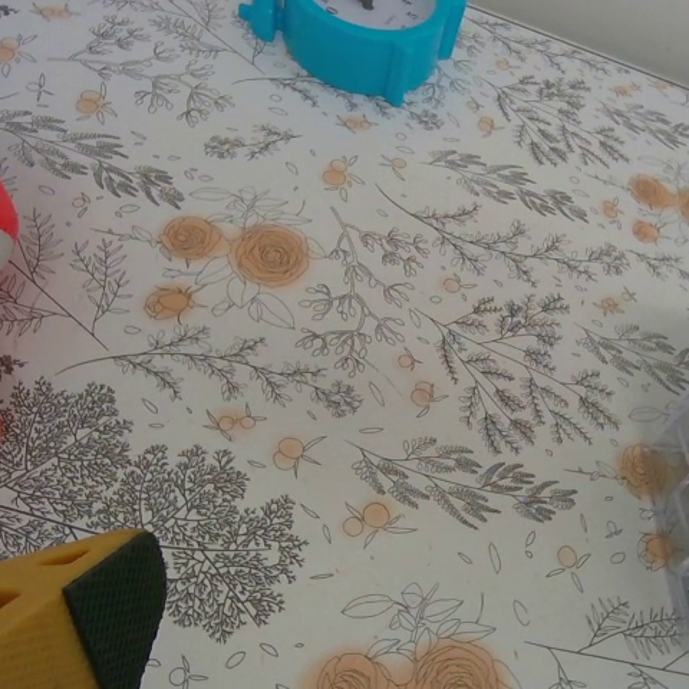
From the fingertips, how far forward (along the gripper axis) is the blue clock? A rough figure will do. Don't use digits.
thirty-one centimetres

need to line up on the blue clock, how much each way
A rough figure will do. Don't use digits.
left by four centimetres; up by nine centimetres

